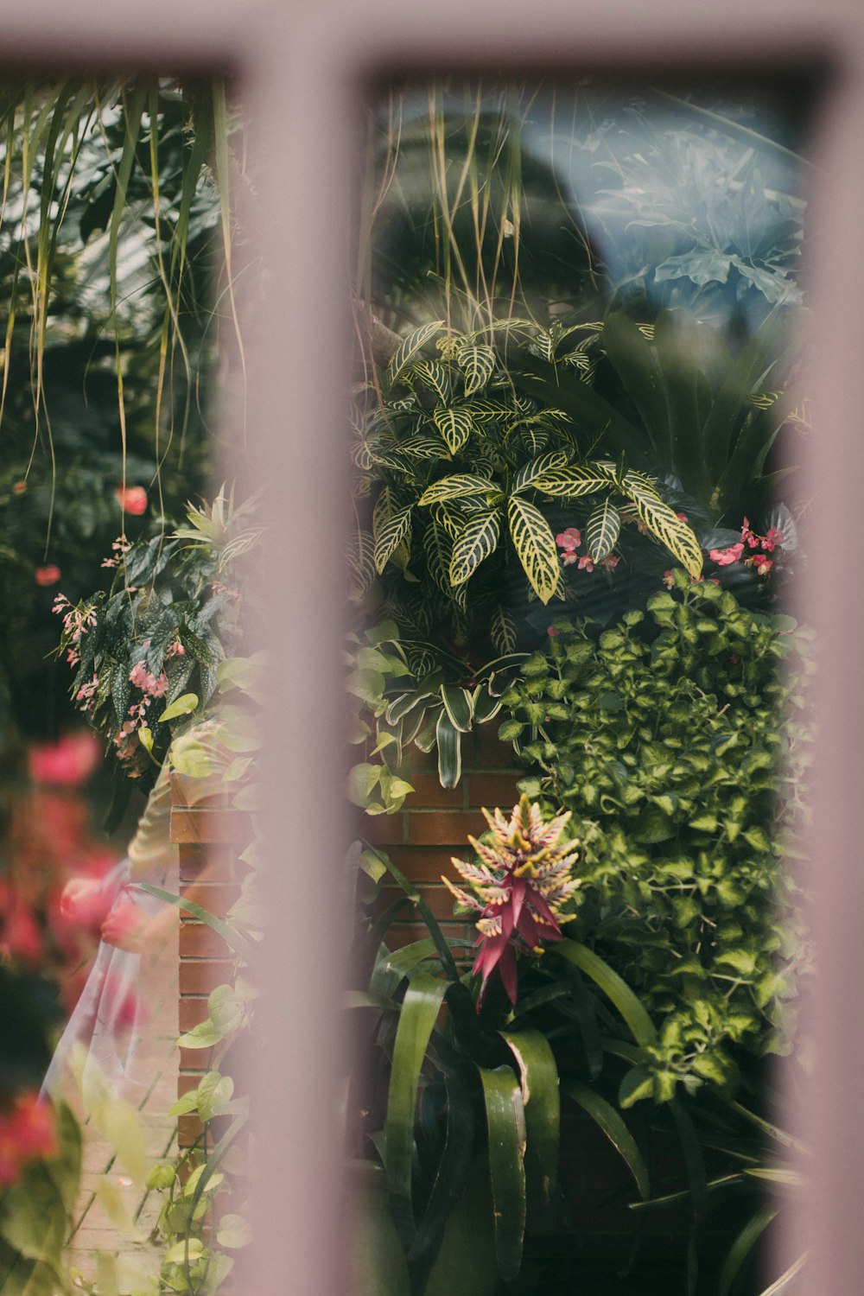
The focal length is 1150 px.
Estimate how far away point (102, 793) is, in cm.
215.3
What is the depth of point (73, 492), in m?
2.202
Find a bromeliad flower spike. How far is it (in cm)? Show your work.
Pixel: (517, 886)
Endpoints: (478, 1006), (535, 803)
Span in pixels = √((535 − 478)² + (1006 − 803)²) = 211 px
Actual span ≈ 33.5 cm
Distance = focal length × actual span ÷ span in pixels = 1150 × 33.5 ÷ 211 = 182.6 cm
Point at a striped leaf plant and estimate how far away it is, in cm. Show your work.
Pixel: (486, 484)
Endpoints: (375, 380), (695, 577)
Span in pixels = √((695 − 375)² + (577 − 380)²) = 376 px
Actual span ≈ 67.1 cm
Distance = focal length × actual span ÷ span in pixels = 1150 × 67.1 ÷ 376 = 205.2 cm
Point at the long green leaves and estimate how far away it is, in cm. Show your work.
Pixel: (406, 1094)
Endpoints: (406, 1247), (422, 972)
Span in pixels = √((422 − 406)² + (1247 − 972)²) = 275 px
Actual span ≈ 42.6 cm
Distance = focal length × actual span ÷ span in pixels = 1150 × 42.6 ÷ 275 = 178.1 cm
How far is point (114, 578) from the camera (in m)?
2.266
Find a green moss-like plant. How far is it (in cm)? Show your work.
Pixel: (677, 813)
Endpoints: (651, 599), (713, 1081)
Span in pixels = √((713 − 651)² + (1081 − 599)²) = 486 px
Actual span ≈ 80.5 cm
Distance = focal length × actual span ÷ span in pixels = 1150 × 80.5 ÷ 486 = 190.5 cm
